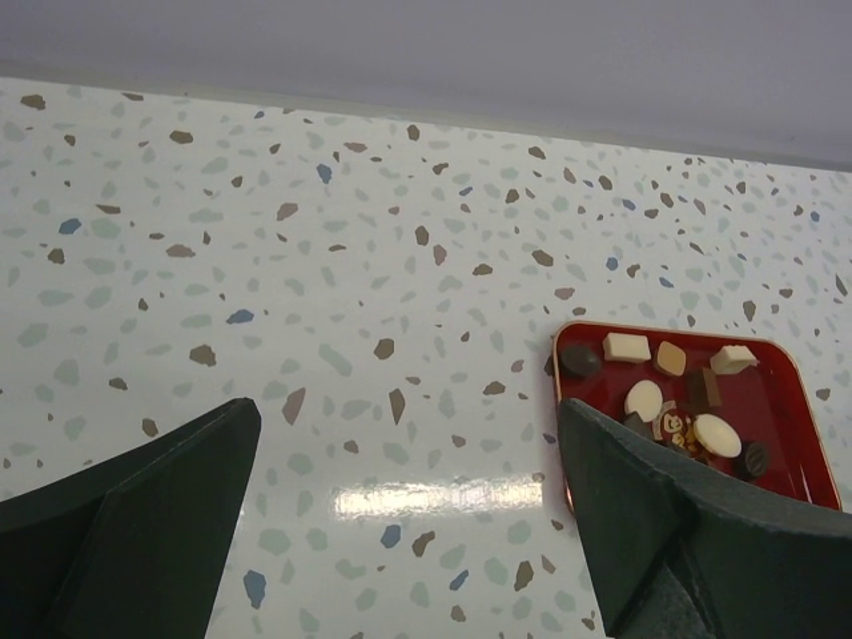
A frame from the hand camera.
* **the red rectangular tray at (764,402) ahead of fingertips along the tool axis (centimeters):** 17.2
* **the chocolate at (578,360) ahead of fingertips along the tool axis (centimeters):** 17.3
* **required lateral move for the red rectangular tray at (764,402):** right
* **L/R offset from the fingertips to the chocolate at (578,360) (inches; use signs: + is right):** 4.9
